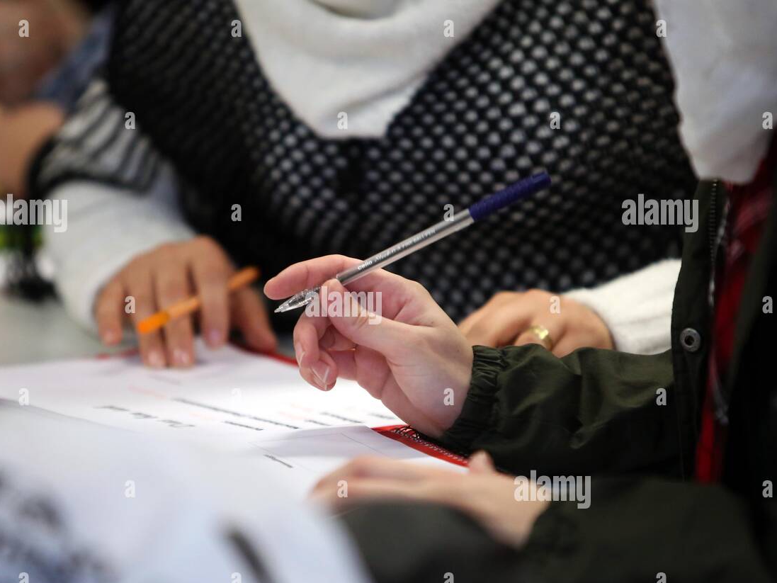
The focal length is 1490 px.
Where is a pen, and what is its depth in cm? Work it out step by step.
Pixel: (428, 235)
Opposite edges: (276, 309), (549, 177)
Apparent size = √((549 − 276)² + (309 − 177)²) = 303 px
Real size ≈ 13.5 cm
Distance from the camera = focal length × real size / apparent size = 1490 × 13.5 / 303 = 66.4 cm
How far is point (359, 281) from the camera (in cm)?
68.5
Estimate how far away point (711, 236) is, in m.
0.642
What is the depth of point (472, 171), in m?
0.844
